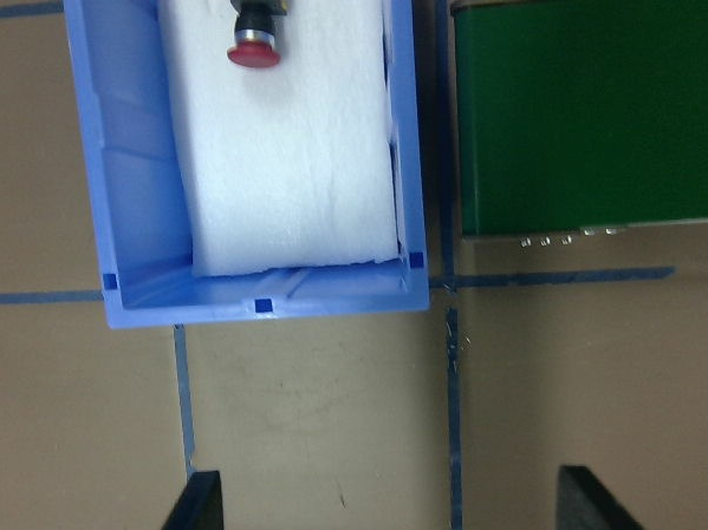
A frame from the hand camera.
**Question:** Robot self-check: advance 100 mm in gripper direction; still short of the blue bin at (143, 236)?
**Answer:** yes

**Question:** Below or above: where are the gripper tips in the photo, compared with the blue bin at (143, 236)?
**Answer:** below

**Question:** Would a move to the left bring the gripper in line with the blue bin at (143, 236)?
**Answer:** yes

